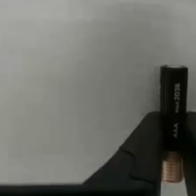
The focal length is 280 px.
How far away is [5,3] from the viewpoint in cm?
11.7

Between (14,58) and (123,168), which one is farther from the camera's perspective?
(14,58)

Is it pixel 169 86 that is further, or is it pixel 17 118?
pixel 17 118

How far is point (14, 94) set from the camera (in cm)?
12.5

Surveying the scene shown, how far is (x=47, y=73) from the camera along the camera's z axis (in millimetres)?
121

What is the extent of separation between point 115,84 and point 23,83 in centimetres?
3.8

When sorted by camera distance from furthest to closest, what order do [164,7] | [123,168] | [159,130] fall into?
[164,7]
[159,130]
[123,168]

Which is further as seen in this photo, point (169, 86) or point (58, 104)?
point (58, 104)

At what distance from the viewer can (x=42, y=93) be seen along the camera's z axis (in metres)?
0.12

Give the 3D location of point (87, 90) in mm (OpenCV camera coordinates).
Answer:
(-4, -3, 120)

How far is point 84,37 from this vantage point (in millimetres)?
116

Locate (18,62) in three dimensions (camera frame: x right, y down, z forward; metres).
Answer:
(-0.032, -0.015, 0.122)

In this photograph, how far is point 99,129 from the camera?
0.403 ft

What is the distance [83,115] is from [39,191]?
3.38 inches

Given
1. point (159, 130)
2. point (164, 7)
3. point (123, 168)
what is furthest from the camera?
point (164, 7)

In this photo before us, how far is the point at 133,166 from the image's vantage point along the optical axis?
0.209ft

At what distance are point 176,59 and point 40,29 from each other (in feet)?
0.19

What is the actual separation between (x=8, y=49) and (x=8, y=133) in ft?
0.12

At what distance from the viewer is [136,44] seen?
4.47 inches

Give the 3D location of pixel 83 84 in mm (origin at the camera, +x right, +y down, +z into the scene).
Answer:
(-6, -6, 120)

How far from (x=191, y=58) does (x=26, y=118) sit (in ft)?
0.24

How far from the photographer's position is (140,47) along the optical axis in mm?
113
